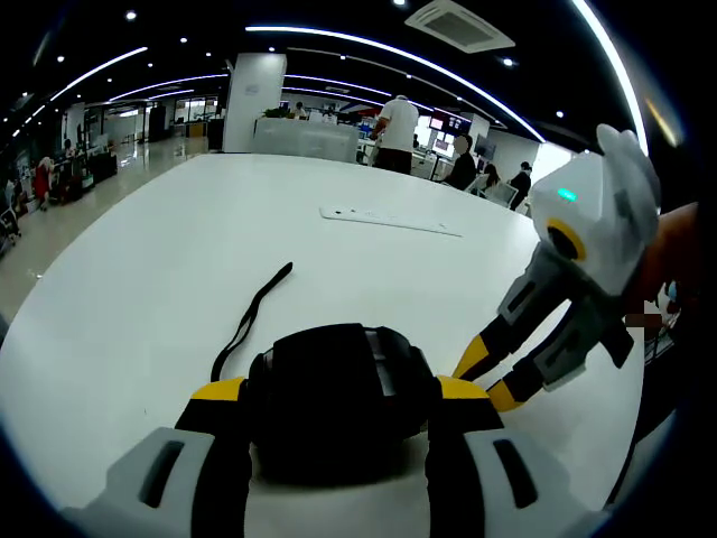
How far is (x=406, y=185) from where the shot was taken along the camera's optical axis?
0.784 m

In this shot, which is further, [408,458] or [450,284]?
[450,284]

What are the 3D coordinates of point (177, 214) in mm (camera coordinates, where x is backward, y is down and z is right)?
(-297, -99, -278)

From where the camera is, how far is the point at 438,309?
245 millimetres

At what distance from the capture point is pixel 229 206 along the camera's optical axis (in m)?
0.347

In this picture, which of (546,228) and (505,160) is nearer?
(546,228)

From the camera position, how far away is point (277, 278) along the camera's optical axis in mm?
220

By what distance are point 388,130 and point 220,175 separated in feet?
8.241

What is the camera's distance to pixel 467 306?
0.262 metres

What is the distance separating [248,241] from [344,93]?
265.90 inches

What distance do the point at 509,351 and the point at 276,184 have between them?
20.67 inches

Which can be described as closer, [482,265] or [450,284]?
[450,284]

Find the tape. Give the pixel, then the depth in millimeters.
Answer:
[337,397], 77 millimeters

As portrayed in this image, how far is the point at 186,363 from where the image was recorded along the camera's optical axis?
132 millimetres

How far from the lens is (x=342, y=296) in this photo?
9.09 inches

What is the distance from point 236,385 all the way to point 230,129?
5624 mm

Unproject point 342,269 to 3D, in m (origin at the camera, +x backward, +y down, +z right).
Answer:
(-0.267, -0.008, -0.009)

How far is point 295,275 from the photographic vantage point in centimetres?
24.2
